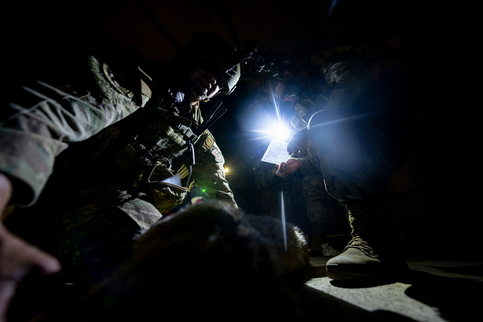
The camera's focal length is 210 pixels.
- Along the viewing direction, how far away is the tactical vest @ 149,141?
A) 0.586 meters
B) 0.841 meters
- B) 0.841 meters
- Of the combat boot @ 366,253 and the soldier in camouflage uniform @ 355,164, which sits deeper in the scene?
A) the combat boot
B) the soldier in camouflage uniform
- B) the soldier in camouflage uniform
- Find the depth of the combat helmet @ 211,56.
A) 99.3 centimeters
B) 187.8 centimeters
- A) 99.3 centimeters
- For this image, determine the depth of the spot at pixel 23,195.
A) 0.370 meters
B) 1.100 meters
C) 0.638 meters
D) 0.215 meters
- A) 0.370 meters
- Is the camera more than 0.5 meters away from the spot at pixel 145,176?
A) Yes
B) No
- A) Yes
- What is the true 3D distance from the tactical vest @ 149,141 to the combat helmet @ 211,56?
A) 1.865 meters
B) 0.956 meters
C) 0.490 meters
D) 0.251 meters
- C) 0.490 meters
